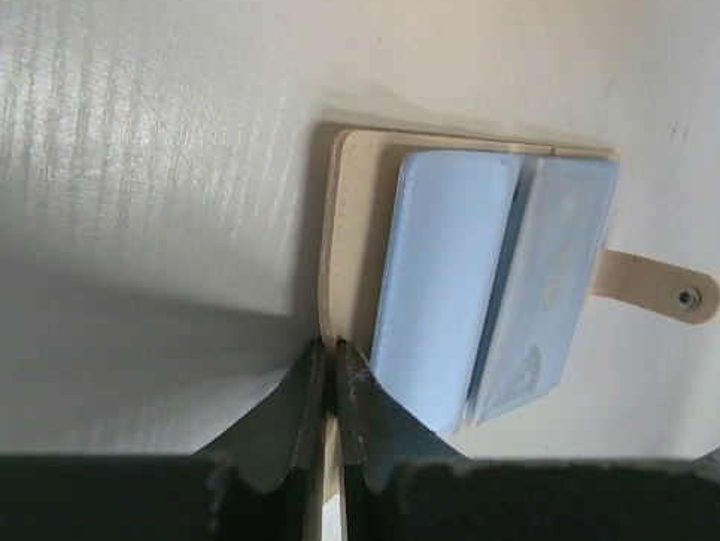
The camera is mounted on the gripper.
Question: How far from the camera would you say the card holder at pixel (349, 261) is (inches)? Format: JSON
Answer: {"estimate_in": 5.7}

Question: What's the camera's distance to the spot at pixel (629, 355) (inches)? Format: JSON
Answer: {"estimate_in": 13.2}

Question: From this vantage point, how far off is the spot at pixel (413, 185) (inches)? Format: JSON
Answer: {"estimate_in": 5.8}

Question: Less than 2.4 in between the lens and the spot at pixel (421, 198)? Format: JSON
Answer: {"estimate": false}

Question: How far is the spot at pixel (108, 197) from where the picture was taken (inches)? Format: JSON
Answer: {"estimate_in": 4.0}

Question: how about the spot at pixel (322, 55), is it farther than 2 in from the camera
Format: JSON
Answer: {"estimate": true}

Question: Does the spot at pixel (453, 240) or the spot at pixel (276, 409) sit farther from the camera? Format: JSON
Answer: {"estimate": "spot at pixel (453, 240)"}

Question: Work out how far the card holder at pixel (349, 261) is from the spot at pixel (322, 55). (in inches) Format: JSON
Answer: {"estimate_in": 1.9}

